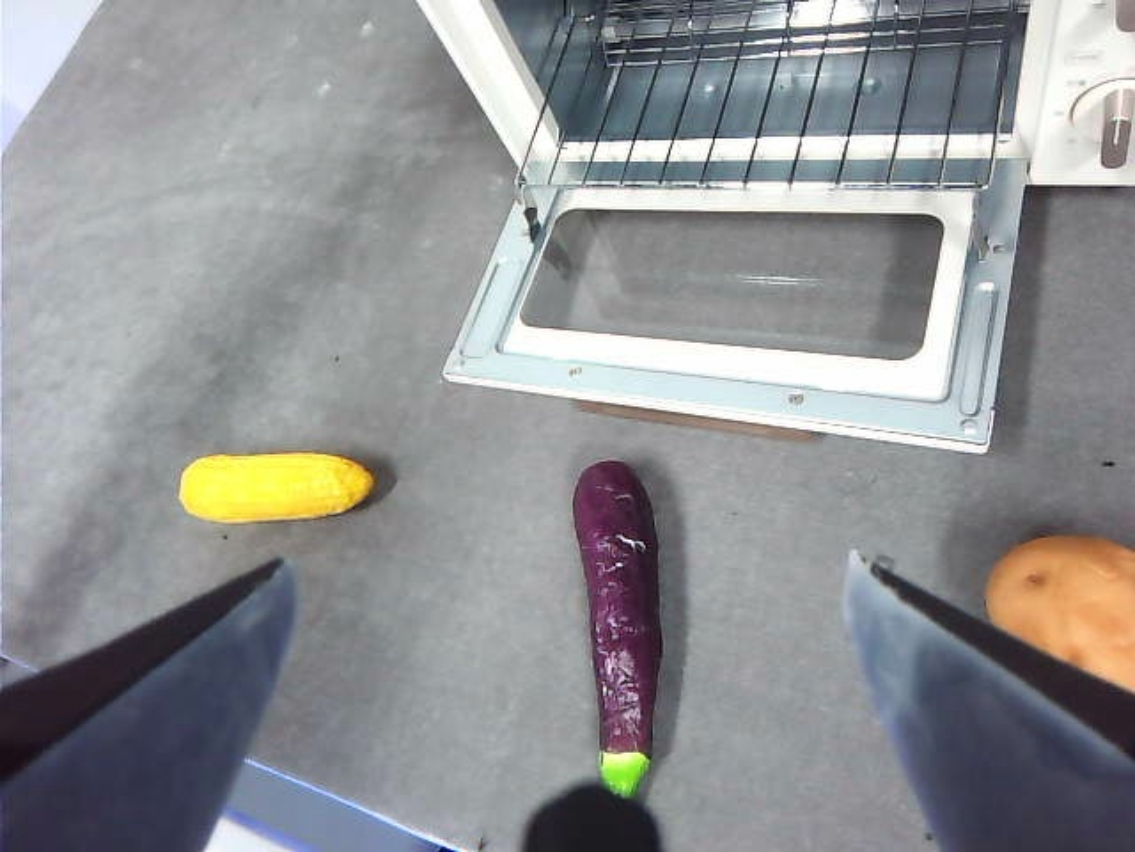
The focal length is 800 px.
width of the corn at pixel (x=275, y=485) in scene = 0.041 m
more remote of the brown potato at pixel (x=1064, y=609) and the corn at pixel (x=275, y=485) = The corn
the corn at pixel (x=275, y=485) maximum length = 0.129 m
